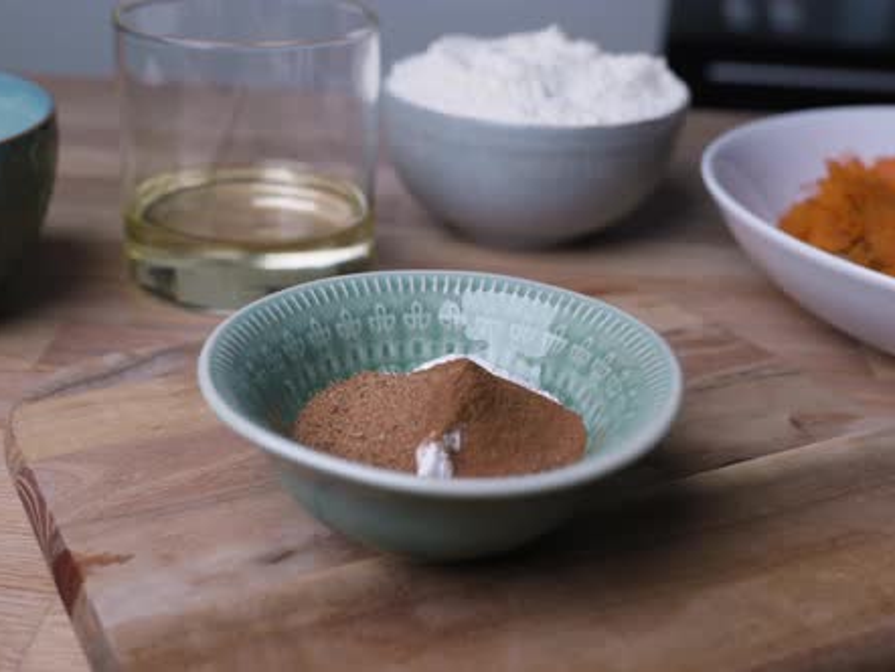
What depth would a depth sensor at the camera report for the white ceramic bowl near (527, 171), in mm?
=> 748mm.
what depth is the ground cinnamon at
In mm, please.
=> 543mm.
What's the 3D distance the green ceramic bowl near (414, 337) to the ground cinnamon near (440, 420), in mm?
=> 70mm.
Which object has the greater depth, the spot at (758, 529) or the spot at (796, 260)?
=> The spot at (796, 260).
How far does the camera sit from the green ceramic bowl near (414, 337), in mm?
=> 608mm.
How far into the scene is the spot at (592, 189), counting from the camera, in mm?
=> 758mm.
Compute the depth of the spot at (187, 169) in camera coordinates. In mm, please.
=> 743mm.
